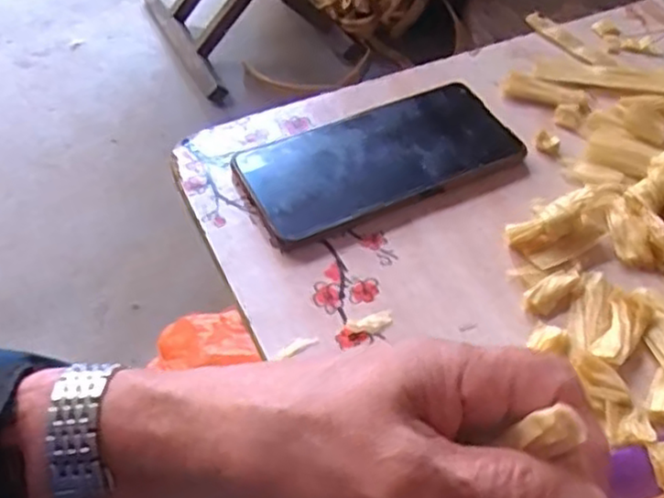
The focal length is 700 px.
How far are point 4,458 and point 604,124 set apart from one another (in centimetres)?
38.5

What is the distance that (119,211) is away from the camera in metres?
1.018

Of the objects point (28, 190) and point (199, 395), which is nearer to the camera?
point (199, 395)

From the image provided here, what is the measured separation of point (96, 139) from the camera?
1.104 m

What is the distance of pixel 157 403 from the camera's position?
0.223 meters

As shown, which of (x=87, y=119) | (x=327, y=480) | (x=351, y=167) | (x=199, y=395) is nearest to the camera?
(x=327, y=480)

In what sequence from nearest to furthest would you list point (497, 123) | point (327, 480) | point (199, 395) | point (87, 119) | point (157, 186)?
1. point (327, 480)
2. point (199, 395)
3. point (497, 123)
4. point (157, 186)
5. point (87, 119)

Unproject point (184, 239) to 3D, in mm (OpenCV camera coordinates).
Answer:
(-210, -14, 998)

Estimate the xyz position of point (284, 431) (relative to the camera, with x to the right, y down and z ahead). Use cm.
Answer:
(-1.4, 5.4, 20.8)

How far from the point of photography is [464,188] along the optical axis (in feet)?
1.351

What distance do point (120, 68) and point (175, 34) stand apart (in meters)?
0.116

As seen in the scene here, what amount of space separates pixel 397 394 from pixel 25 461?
0.121 meters

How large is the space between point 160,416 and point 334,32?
1152mm

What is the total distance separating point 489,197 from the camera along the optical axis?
1.354ft

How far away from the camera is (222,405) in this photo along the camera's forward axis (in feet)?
0.717

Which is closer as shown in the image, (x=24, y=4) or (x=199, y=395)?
(x=199, y=395)

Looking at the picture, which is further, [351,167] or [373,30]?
[373,30]

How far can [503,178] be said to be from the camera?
423mm

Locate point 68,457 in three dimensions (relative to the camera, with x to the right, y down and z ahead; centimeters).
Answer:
(-8.3, 6.6, 22.1)

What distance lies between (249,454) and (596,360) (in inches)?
7.69

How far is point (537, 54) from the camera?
1.644 ft

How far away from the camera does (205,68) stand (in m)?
1.176

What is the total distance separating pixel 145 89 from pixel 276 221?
0.887 meters
